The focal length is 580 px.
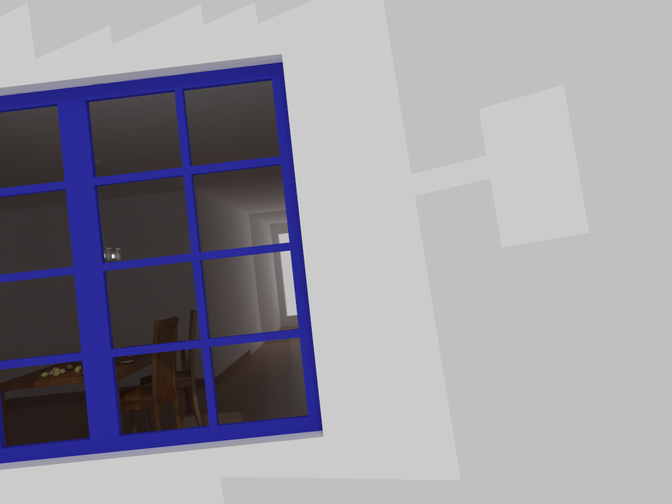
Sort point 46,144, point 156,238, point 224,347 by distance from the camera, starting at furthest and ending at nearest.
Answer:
point 224,347 > point 156,238 > point 46,144

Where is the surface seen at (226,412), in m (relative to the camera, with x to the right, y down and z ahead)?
(-1.09, 1.60, 5.79)

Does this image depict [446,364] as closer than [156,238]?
Yes

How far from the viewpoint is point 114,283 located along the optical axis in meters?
7.43

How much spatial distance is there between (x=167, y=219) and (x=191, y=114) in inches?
141

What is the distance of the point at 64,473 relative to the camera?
217 centimetres

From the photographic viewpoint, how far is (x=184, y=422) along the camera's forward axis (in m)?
5.57

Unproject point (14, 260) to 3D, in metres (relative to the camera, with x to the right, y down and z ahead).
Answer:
(-4.13, 0.11, 7.48)

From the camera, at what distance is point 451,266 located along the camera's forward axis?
84.3 inches

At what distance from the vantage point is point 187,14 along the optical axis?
7.19 ft

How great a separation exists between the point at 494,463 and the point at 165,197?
6.17 m

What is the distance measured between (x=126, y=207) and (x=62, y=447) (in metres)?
5.60

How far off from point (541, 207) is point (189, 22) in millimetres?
1479

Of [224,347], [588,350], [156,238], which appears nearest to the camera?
[588,350]

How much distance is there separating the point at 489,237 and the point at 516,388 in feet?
1.84

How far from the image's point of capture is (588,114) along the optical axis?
214cm

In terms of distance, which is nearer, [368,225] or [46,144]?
[368,225]

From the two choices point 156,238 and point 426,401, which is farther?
point 156,238

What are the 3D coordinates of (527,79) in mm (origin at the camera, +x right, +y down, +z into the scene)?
(706, -636, 2147)

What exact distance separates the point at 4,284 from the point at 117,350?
623cm

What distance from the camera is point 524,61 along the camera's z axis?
2.15 metres

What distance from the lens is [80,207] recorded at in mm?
2272

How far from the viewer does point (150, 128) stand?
14.2 ft
